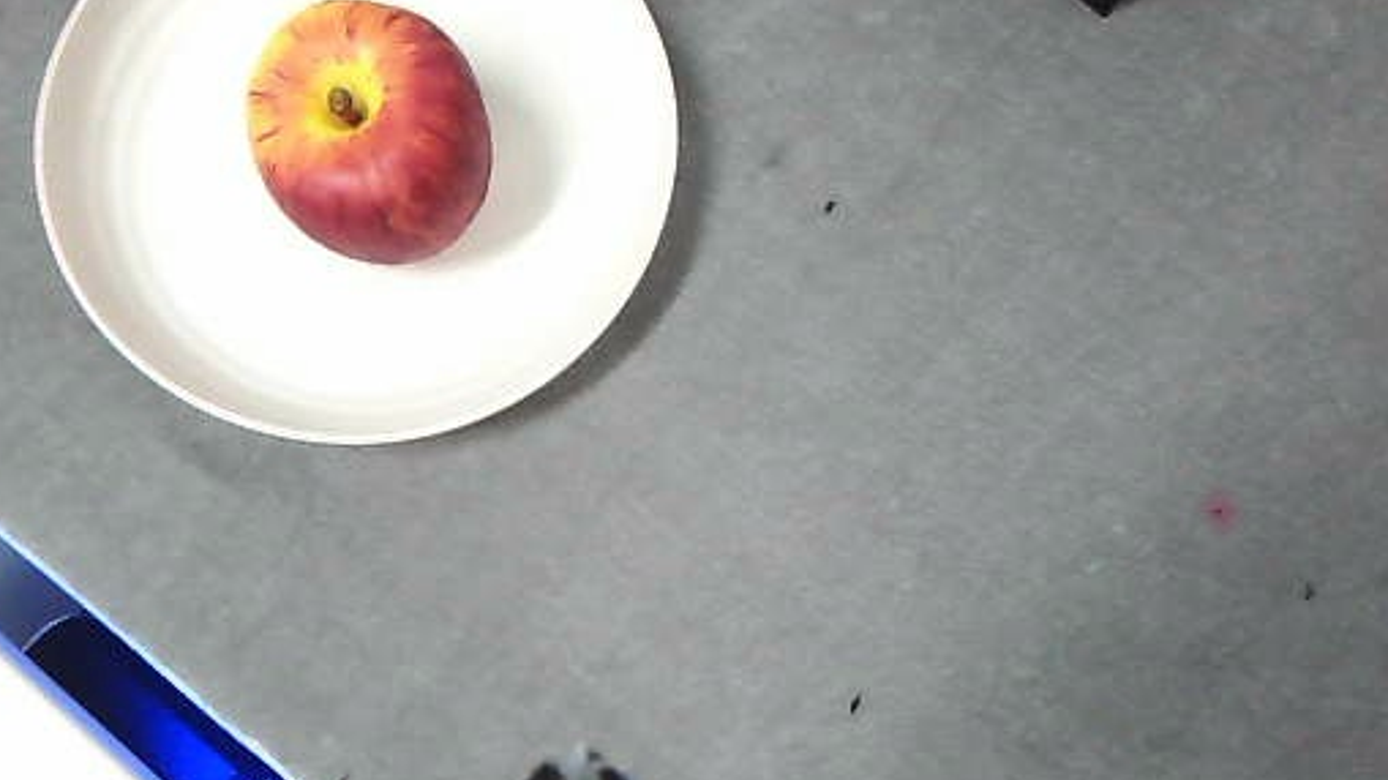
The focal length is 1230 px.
**Question:** What width must the gripper clear to close on the apple?
**Answer:** 0.068 metres.

